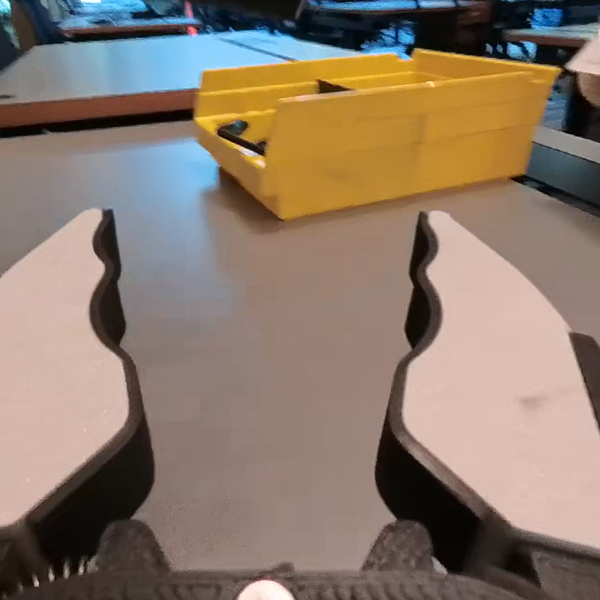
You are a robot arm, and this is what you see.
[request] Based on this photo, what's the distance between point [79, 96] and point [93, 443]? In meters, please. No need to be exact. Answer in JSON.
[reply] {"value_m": 0.81}
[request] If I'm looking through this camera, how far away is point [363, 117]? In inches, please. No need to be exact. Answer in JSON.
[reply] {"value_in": 16}
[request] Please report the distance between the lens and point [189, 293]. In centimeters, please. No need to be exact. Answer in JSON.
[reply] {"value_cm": 35}
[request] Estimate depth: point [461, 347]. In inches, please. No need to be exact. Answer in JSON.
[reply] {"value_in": 3}
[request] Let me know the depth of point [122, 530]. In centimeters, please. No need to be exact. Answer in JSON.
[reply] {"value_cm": 6}
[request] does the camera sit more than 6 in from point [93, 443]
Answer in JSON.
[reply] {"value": false}
